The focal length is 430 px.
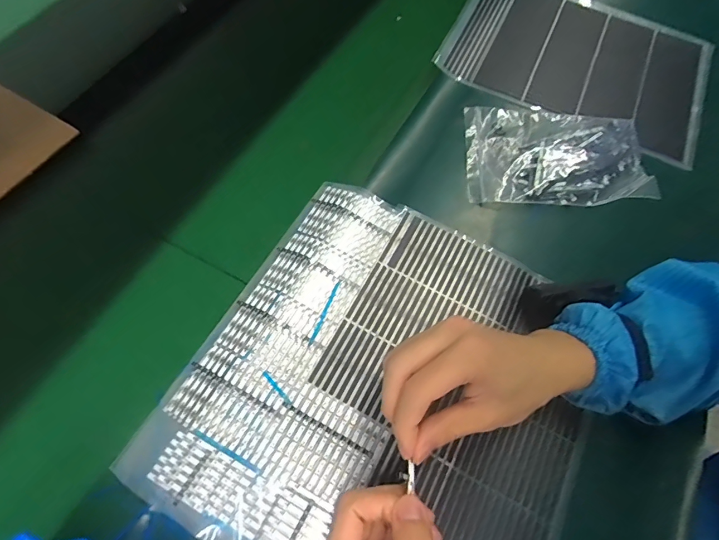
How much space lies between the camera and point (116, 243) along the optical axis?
510 mm

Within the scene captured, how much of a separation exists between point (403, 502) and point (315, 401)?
0.12 m

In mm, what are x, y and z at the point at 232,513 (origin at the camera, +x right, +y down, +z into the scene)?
(-90, 173, 308)

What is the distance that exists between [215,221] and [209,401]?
253 millimetres

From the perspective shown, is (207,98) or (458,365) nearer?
(458,365)

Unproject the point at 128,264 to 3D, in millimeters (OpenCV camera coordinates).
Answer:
(-279, -6, 521)

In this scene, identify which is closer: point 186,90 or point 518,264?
point 518,264

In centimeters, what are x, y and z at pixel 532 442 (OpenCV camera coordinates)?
(13.9, 13.9, 34.7)

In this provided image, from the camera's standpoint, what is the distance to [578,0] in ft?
1.86

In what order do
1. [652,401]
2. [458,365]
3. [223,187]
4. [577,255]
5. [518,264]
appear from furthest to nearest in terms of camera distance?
[223,187] > [577,255] > [518,264] > [652,401] > [458,365]

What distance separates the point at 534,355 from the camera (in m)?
0.29

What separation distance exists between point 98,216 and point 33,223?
0.06m

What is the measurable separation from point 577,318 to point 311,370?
212mm

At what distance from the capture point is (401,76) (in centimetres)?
50.5

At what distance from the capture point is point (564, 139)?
0.46 meters

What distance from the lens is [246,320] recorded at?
367mm

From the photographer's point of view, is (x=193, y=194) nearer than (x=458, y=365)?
No

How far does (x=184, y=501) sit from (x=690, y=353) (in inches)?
15.14

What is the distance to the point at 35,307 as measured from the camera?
46.8cm

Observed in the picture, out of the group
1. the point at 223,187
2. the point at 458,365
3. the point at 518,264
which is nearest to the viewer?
the point at 458,365

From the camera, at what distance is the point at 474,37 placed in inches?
20.77

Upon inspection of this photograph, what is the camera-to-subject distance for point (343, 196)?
424 millimetres

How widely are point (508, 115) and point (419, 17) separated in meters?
0.18
